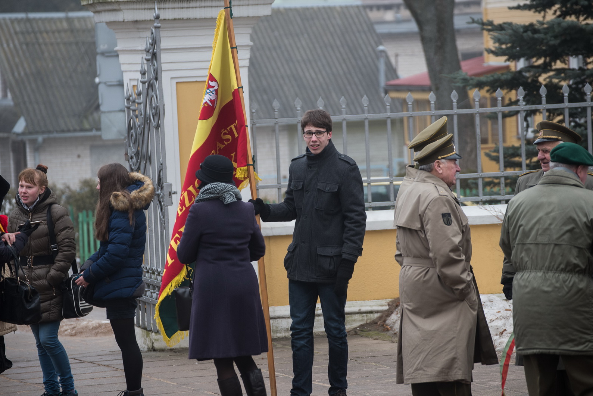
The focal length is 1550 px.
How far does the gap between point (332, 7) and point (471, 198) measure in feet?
210

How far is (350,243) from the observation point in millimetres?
10596

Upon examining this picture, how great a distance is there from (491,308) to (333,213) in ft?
15.0

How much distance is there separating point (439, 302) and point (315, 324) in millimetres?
7262

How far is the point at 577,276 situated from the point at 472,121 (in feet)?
98.6

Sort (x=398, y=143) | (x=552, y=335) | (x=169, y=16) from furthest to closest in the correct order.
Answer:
(x=398, y=143) → (x=169, y=16) → (x=552, y=335)

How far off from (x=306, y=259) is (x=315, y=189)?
0.52 meters

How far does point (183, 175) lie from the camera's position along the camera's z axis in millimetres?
14868

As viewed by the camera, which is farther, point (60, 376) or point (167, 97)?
point (167, 97)

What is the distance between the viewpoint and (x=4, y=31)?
63582 mm

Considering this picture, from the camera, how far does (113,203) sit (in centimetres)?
1087

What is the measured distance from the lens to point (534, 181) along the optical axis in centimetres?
1162

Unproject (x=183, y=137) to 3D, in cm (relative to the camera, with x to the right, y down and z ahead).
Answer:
(-109, -59, 1494)

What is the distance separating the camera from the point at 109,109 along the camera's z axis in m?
16.9

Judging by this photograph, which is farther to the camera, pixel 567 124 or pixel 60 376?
pixel 567 124

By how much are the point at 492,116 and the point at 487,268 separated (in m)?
3.17

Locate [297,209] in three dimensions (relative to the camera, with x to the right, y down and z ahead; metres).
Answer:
(0.01, 0.08, 11.08)

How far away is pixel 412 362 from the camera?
859 cm

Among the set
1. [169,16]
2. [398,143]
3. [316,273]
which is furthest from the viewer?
[398,143]

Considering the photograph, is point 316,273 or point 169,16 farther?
point 169,16

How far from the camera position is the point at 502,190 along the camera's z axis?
15.6 metres

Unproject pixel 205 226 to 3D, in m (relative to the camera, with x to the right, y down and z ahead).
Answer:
(-0.54, 0.17, 9.06)

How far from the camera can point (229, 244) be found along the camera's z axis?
9.13m
